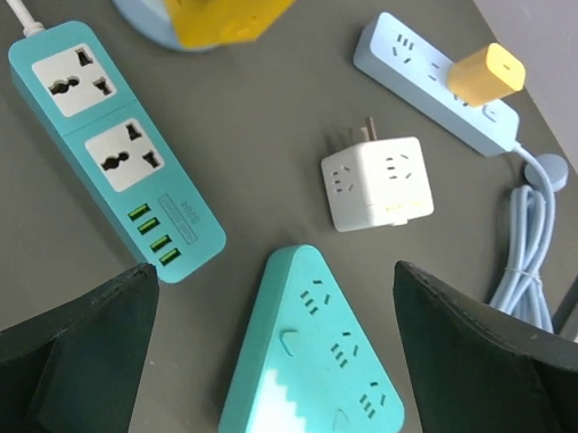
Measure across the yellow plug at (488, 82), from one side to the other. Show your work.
Actual span ≈ 4.2 cm
Edge pixels: (473, 54), (497, 98)
Span in the image = √((497 − 473)² + (98 − 54)²) = 50 px
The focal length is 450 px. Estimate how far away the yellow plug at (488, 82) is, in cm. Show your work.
Depth = focal length × actual span ÷ span in the image = 450 × 4.2 ÷ 50 = 37.8 cm
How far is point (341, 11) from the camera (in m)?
0.375
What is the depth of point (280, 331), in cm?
27.2
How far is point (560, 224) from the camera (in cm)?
46.8
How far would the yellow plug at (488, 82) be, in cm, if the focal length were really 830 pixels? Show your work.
Depth = focal length × actual span ÷ span in the image = 830 × 4.2 ÷ 50 = 69.7 cm
